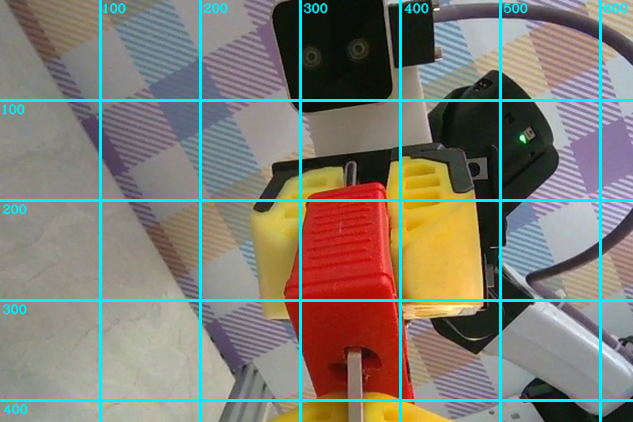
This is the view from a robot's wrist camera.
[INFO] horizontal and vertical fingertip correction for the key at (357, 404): Left: 0.0cm, up: 1.6cm
